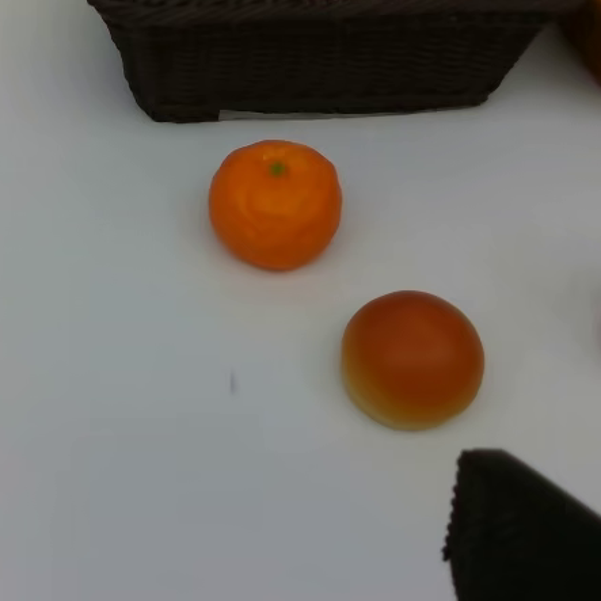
1. Picture this frame reflected across its horizontal center line. On which side of the orange tangerine at pixel <273, 205>, right or left, does the red-orange round fruit at pixel <411, 360> land? Format: JSON
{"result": "right"}
2. If I crop a thin strip at a time from the left side, which of the orange tangerine at pixel <273, 205> or the red-orange round fruit at pixel <411, 360> stays in the picture longer? Format: JSON
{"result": "the red-orange round fruit"}
